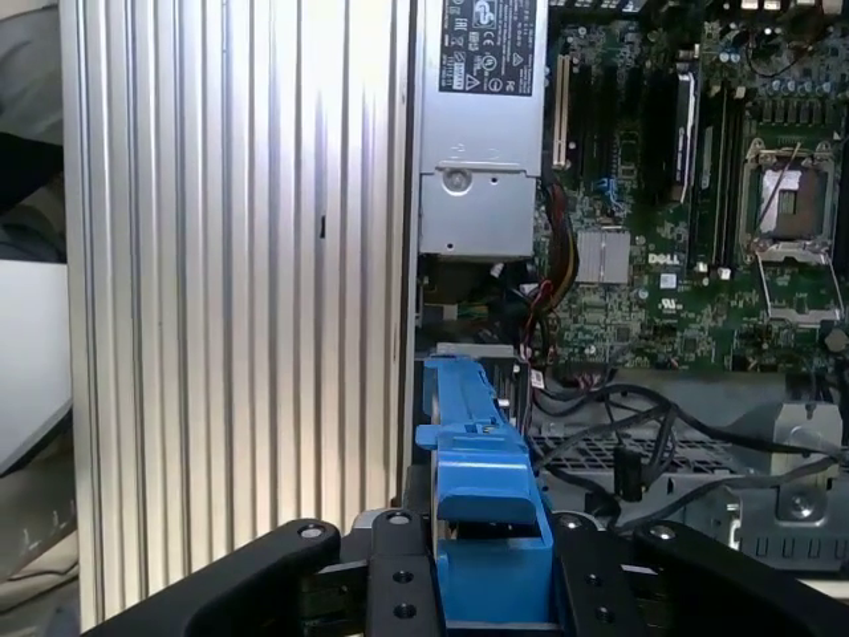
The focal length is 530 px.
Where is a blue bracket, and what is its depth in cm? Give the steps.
Location: (494, 580)
Opposite edges: (434, 498), (535, 482)
Size in the image = sqrt((535 - 434)^2 + (498 - 482)^2) = 102 px
True size ≈ 2.1 cm
Depth = focal length * true size / size in the image = 530 * 2.1 / 102 = 10.9 cm
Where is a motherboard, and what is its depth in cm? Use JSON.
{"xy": [687, 266], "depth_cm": 44.3}
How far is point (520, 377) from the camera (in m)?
0.391
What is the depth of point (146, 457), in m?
0.486
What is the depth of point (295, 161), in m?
0.468
